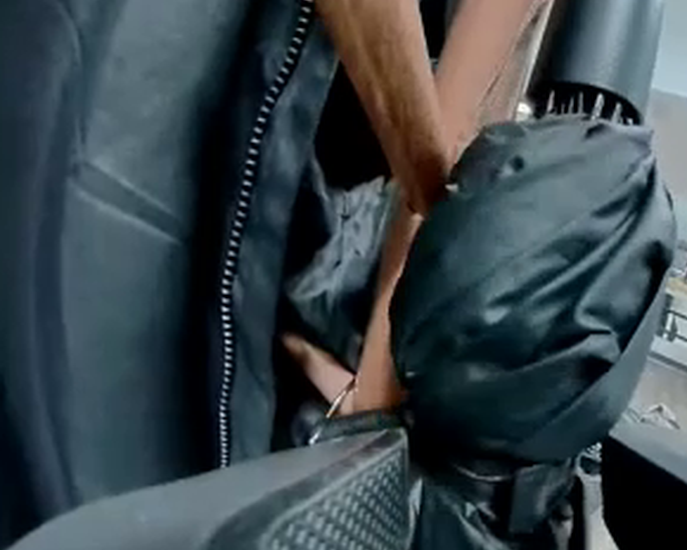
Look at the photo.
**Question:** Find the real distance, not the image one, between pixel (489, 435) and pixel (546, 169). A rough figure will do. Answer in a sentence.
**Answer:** It's about 7cm.

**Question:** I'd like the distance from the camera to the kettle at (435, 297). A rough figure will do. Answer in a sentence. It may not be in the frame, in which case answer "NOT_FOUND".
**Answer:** NOT_FOUND

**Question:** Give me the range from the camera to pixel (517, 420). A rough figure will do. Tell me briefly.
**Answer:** 8cm from the camera.

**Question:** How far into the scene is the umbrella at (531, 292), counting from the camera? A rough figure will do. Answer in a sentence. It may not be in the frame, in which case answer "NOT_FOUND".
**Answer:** I'd say 8cm.

